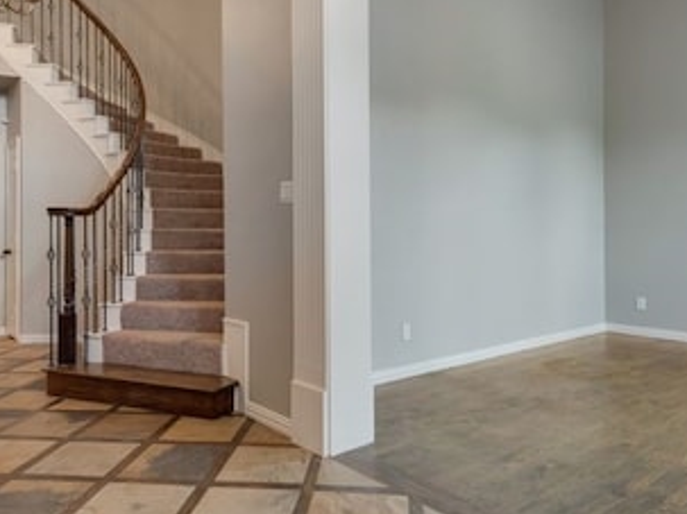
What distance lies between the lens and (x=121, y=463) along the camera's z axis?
261 centimetres

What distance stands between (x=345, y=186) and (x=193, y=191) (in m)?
2.94

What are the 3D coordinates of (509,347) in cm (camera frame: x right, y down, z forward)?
(142, 78, 514)

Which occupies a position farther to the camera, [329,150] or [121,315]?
[121,315]

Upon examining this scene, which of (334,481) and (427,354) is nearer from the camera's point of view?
(334,481)

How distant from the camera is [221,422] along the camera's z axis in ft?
10.4

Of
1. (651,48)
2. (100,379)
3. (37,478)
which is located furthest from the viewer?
(651,48)

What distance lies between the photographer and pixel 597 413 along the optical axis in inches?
138

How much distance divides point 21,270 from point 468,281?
4082 mm

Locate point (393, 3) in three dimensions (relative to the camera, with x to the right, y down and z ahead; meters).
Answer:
(0.36, -1.87, 4.27)

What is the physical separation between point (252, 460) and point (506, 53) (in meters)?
4.10

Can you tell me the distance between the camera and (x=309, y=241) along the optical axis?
9.22 ft

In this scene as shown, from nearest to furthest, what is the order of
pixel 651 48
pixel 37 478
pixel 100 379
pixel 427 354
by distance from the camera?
1. pixel 37 478
2. pixel 100 379
3. pixel 427 354
4. pixel 651 48

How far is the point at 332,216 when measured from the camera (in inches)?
108

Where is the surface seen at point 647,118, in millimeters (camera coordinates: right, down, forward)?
(2979, -1370, 5844)

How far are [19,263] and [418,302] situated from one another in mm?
3737

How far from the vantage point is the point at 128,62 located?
18.3ft

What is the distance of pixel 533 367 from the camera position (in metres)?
4.61

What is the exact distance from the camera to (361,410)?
2891mm

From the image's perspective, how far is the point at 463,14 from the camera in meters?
4.79

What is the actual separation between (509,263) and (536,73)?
5.93ft

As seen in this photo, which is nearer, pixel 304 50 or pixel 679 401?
pixel 304 50

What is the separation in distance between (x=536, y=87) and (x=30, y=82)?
4.74 metres
